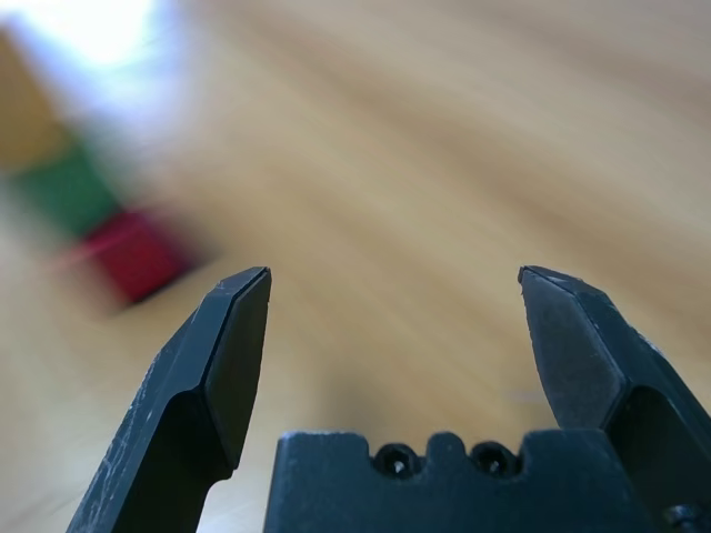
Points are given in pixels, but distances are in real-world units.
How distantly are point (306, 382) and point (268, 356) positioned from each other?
0.066ft

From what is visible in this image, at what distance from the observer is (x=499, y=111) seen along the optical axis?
0.283m

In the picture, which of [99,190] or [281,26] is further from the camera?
[281,26]

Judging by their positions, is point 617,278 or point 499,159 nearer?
point 617,278

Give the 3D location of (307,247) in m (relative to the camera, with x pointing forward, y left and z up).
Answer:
(0.220, 0.021, 0.009)

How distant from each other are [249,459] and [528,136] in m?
0.237

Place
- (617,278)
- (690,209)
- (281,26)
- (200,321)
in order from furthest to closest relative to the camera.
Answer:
(281,26) > (690,209) > (617,278) > (200,321)

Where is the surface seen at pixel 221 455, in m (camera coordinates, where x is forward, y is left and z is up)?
(0.087, 0.025, -0.038)

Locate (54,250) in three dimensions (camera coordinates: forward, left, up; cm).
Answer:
(22.0, 15.0, 0.7)

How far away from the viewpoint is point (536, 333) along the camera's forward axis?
0.111 meters

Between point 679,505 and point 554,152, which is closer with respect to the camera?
point 679,505

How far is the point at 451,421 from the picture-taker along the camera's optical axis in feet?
0.550

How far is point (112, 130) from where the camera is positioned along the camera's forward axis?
27.8 cm

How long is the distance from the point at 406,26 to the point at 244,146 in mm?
184

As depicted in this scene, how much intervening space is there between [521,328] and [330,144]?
0.153m

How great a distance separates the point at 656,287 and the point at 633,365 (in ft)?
0.504

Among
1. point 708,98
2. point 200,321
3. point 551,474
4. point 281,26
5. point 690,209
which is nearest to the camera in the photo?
point 551,474

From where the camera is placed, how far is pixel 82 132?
0.276 meters

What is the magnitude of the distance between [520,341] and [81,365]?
187 millimetres

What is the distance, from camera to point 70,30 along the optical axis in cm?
35.3

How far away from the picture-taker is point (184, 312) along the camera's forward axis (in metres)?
0.198

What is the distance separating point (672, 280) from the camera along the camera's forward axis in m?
0.204

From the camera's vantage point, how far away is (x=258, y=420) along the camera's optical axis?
16.9 cm
